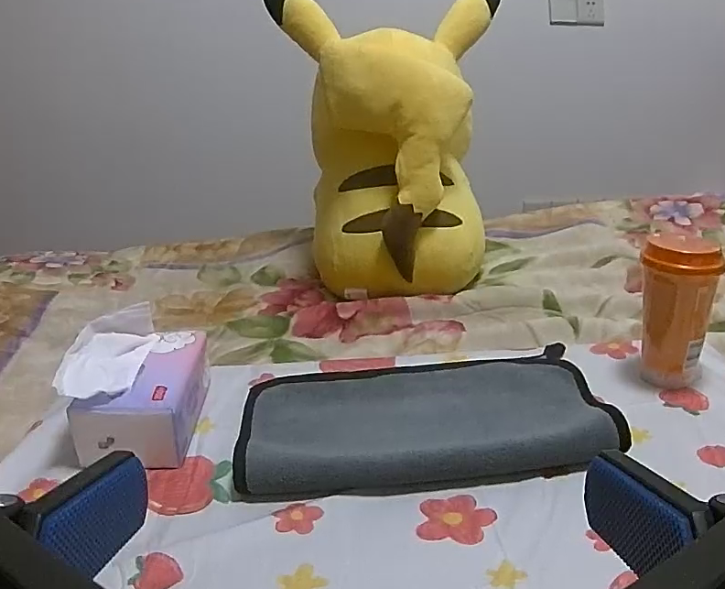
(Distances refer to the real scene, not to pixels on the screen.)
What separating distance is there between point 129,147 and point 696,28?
1751 millimetres

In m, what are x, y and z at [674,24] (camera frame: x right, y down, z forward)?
(0.952, -0.831, 1.816)

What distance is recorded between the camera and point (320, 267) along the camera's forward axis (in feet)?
3.13

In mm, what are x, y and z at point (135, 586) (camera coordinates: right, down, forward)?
(-147, 187, 393)

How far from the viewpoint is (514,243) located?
43.57 inches

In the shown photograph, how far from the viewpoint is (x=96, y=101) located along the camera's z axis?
1796 millimetres

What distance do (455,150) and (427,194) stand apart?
152 millimetres

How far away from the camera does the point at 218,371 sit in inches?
27.46

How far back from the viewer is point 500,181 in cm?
196.6

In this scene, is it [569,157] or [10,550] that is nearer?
[10,550]

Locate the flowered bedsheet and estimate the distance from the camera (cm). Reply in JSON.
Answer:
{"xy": [384, 546], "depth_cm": 43.1}

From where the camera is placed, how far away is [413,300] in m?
0.89

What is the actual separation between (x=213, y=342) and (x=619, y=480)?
0.73 meters

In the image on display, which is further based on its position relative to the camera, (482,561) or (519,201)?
(519,201)

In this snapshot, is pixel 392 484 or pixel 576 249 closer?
pixel 392 484

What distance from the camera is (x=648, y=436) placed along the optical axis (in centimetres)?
53.3

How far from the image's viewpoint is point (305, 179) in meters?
1.92

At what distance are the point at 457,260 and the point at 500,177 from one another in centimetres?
113.0
